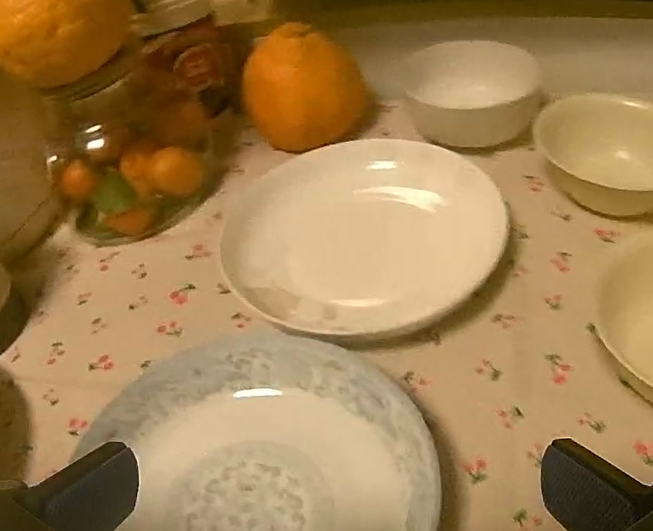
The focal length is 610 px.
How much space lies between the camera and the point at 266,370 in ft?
1.03

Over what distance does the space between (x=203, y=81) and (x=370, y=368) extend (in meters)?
0.32

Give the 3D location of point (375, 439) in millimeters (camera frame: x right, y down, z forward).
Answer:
(22, 81, 280)

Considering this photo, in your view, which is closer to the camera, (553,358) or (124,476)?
(124,476)

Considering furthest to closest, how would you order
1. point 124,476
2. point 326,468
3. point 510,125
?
point 510,125 > point 326,468 > point 124,476

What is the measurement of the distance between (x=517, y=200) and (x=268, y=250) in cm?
16.8

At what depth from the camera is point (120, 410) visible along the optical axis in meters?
0.30

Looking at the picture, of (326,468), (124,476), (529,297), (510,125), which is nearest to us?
(124,476)

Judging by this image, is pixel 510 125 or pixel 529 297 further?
pixel 510 125

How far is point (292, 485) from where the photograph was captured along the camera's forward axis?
0.27 m

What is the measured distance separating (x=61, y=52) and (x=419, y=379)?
281mm

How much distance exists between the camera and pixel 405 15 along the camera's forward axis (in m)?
0.49

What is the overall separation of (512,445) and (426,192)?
191 millimetres

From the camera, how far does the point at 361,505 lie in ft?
0.85

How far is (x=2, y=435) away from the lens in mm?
330

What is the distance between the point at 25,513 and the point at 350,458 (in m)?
0.21

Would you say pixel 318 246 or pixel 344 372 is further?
pixel 318 246

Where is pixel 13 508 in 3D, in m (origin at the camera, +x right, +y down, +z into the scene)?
(-0.047, 0.035, 0.078)

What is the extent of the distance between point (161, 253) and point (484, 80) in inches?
11.16

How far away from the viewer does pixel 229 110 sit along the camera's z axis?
535mm

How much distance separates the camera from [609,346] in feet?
0.84

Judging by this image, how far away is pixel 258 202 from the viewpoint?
16.17 inches

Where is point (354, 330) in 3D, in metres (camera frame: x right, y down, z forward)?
(0.014, 0.033, 0.314)
